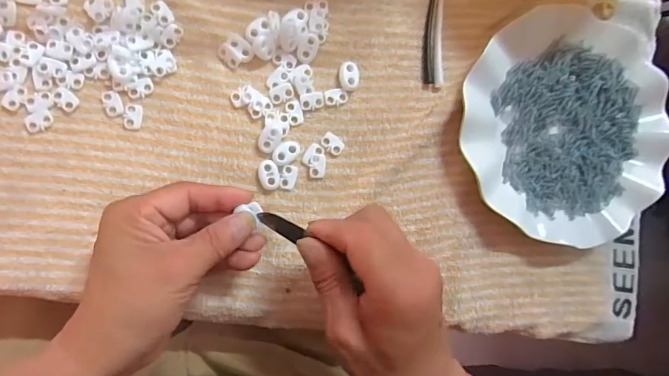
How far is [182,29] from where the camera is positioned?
314 millimetres

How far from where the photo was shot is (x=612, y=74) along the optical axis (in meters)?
0.391

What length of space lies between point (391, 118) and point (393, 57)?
50 mm

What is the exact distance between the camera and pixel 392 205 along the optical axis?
0.353 metres

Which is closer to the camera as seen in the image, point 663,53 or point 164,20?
point 164,20

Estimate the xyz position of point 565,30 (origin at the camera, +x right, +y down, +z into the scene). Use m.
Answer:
(0.183, -0.126, 0.378)

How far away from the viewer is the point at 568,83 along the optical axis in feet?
1.259

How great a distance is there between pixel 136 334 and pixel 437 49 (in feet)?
0.989

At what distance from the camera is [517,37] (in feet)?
1.211

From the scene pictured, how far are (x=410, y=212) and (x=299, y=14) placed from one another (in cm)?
17.6

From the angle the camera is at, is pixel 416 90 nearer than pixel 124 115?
No

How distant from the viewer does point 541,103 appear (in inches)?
14.92

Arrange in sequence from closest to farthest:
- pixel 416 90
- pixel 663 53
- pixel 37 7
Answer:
pixel 37 7, pixel 416 90, pixel 663 53

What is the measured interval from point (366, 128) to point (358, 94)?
27 millimetres

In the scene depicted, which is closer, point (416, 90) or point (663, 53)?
point (416, 90)

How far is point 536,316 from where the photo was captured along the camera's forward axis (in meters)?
0.377

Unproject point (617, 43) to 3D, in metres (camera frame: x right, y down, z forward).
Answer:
(0.228, -0.117, 0.387)

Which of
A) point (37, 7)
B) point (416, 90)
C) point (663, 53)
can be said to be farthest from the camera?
point (663, 53)

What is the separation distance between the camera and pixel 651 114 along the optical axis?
1.301ft

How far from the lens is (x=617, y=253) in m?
0.406

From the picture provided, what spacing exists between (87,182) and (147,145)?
50 millimetres

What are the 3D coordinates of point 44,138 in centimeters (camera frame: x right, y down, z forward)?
(-20.4, -3.5, 28.7)

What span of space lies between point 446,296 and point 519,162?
0.409 ft
